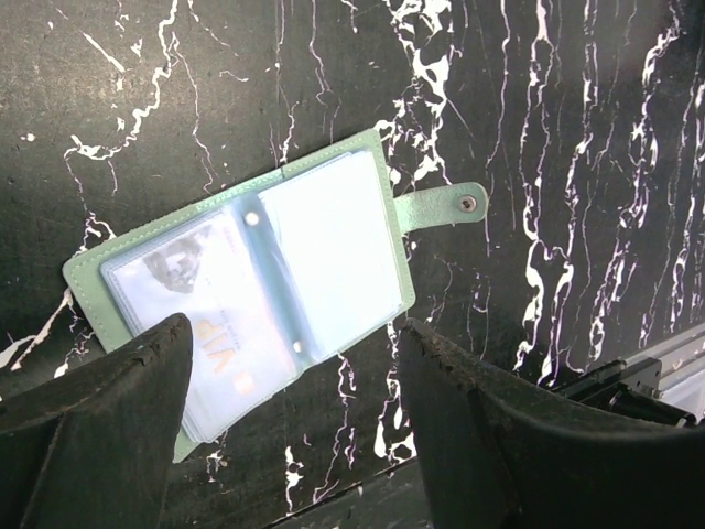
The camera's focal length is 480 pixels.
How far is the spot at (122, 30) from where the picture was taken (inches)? around 6.7 inches
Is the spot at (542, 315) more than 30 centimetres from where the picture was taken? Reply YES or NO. YES
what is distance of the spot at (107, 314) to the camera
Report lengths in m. around 0.179 metres
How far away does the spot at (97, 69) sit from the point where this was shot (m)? around 0.166 metres
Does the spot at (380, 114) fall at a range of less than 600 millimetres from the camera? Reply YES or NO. YES
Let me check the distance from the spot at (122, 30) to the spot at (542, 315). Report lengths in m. around 0.344 metres
